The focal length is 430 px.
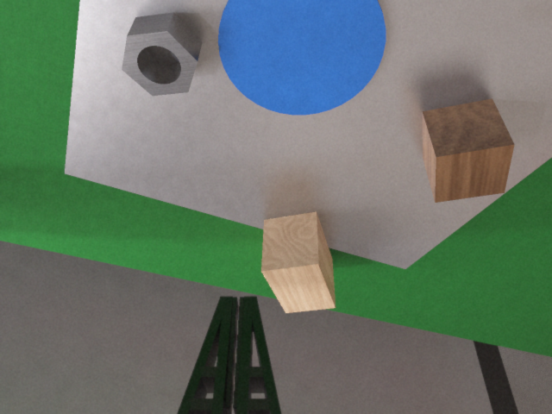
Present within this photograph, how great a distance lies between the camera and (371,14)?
234 millimetres

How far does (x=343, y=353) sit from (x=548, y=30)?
0.603 meters

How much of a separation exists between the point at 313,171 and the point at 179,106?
0.110 meters

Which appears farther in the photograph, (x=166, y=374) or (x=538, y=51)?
(x=166, y=374)

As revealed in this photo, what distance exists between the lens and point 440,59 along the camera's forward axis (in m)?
0.258

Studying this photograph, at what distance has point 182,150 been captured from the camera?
0.320 m

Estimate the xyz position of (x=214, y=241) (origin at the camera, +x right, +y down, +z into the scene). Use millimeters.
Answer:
(-59, 33, 413)

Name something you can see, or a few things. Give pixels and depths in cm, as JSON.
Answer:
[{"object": "cube", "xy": [466, 151], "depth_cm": 25.7}, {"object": "coaster", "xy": [301, 51], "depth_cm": 25.2}, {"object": "block", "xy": [298, 263], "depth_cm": 34.3}, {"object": "nut", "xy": [156, 71], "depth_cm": 25.8}]

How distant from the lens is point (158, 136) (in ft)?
1.018

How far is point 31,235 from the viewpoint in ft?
1.358

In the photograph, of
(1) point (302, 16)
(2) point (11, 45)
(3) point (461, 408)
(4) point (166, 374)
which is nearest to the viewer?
(1) point (302, 16)

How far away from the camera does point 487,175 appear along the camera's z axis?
0.888 feet

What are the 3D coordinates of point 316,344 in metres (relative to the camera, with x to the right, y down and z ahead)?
(0.067, 0.230, 0.724)

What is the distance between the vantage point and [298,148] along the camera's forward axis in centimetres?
31.6

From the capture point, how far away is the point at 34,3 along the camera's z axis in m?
0.240

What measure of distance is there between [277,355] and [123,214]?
0.403m

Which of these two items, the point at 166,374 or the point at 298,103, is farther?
the point at 166,374

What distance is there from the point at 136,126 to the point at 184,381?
1.417ft
